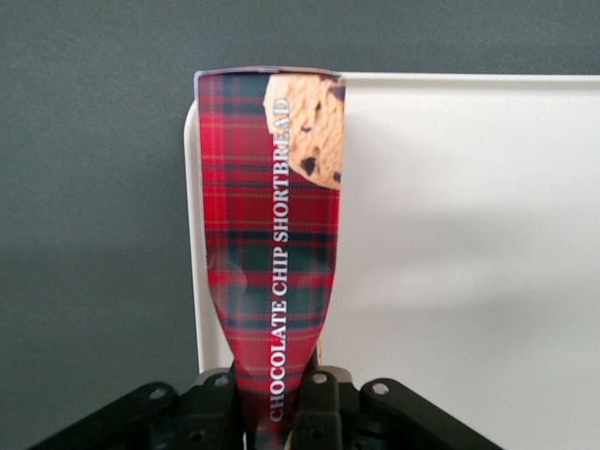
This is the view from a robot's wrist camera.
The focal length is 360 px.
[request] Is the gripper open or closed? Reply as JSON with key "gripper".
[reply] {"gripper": "closed"}
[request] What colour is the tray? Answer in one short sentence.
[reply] The tray is white.
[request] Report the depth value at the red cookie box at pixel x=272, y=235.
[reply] 0.108 m
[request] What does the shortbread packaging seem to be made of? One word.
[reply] Cardboard
